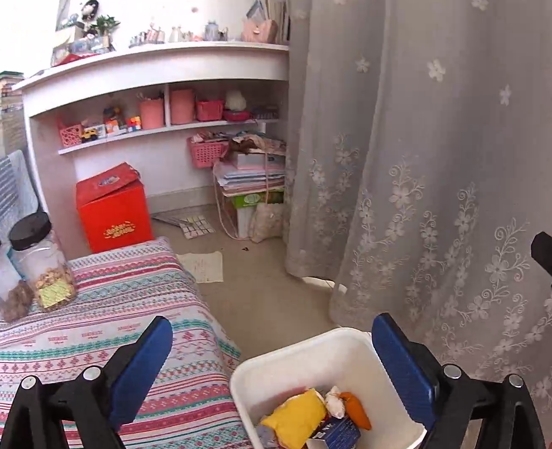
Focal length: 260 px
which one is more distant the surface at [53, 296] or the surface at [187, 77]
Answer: the surface at [187, 77]
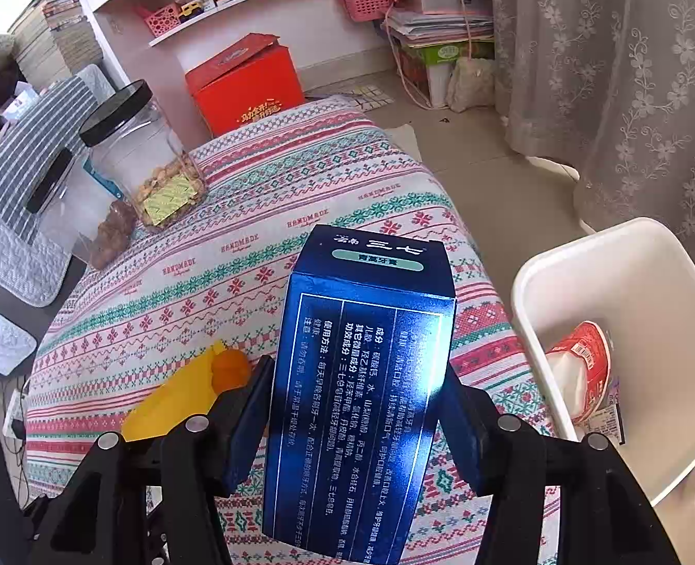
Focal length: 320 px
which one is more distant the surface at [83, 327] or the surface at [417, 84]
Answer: the surface at [417, 84]
